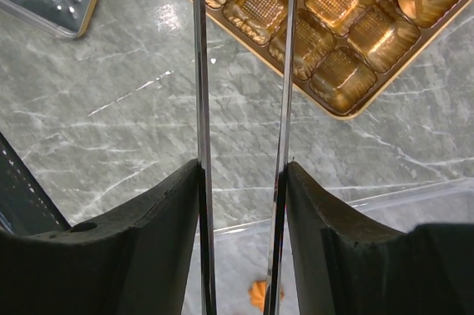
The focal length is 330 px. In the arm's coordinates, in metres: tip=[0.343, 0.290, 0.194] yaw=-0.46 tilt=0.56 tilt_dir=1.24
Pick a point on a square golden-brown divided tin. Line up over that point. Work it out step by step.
Square golden-brown divided tin: at (356, 40)
Where the gripper would land: (265, 88)
Offset right in the picture ≈ 0.078 m
Offset up in the picture ≈ 0.047 m
Picture right, in the arm's axes = (cos(yaw), sin(yaw)) = (cos(-0.46), sin(-0.46)) = (0.896, -0.444)
Picture up, in the arm's axes = (-sin(yaw), cos(yaw)) = (0.444, 0.896)
Move = offset right * picture right + offset up * picture up = 0.078 * (0.896, -0.444) + 0.047 * (0.444, 0.896) = (0.091, 0.007) m
Target = tip + move = (0.343, 0.290) + (0.091, 0.007) = (0.434, 0.297) m
Distance to move = sqrt(0.091^2 + 0.007^2) = 0.091 m
Lined up already (within 0.02 m)? 0.091 >= 0.02, so no
